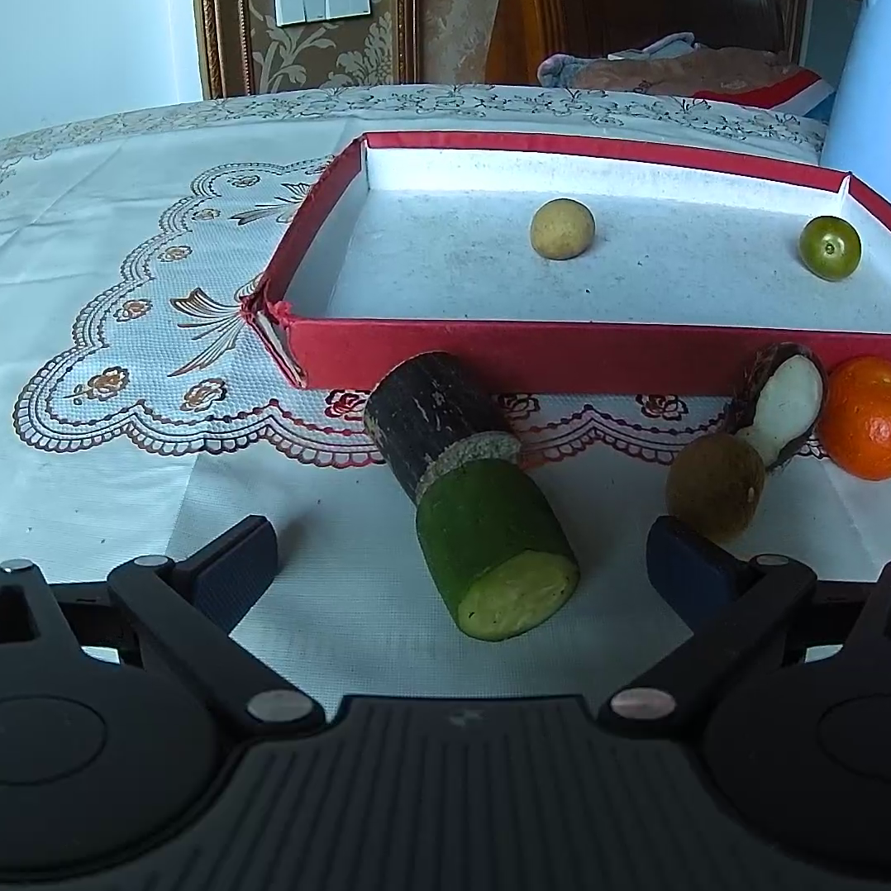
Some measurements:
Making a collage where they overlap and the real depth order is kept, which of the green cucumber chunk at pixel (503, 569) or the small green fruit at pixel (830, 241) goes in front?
The green cucumber chunk.
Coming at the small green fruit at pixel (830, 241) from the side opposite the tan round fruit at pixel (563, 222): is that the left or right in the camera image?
Right.
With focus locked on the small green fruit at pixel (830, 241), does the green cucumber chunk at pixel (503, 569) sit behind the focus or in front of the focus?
In front of the focus.
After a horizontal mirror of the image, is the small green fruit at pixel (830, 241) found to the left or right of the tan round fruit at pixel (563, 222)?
Left.
